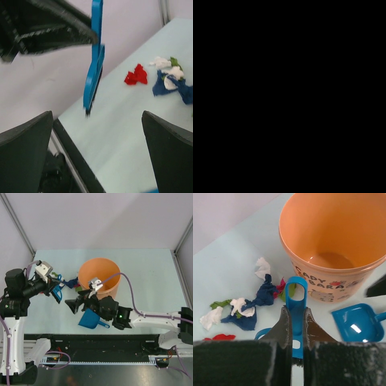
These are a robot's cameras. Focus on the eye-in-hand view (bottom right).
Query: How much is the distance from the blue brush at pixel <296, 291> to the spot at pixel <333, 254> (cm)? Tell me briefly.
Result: Straight-line distance, the blue brush at pixel <296, 291> to the spot at pixel <333, 254>: 18.8 centimetres.
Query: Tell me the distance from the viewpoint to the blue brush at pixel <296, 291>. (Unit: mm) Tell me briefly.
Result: The depth of the blue brush at pixel <296, 291> is 515 millimetres.
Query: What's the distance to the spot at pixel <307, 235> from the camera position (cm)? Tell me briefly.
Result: The distance between the lens and the spot at pixel <307, 235> is 47.3 centimetres.
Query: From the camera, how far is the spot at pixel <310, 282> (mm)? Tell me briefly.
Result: Measured from the camera, the spot at pixel <310, 282> is 351 millimetres away.
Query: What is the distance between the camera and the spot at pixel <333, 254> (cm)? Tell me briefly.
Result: Looking through the camera, the spot at pixel <333, 254> is about 54.3 centimetres away.
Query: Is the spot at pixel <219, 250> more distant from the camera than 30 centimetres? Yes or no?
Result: Yes.
